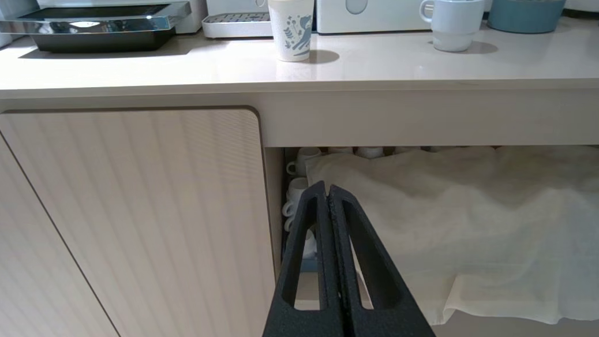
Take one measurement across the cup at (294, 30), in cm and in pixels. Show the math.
Physical span ≈ 5.9 cm
Edges: (272, 30), (311, 30)
Span in the image = 311 − 272 = 39 px
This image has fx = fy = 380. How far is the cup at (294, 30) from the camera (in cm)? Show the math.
Depth = focal length × physical span / span in the image = 380 × 5.9 / 39 = 57.5 cm
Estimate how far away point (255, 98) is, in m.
0.547
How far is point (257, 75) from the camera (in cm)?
55.0
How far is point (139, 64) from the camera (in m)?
0.608
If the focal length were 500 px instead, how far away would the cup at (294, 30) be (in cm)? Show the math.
Depth = focal length × physical span / span in the image = 500 × 5.9 / 39 = 75.6 cm
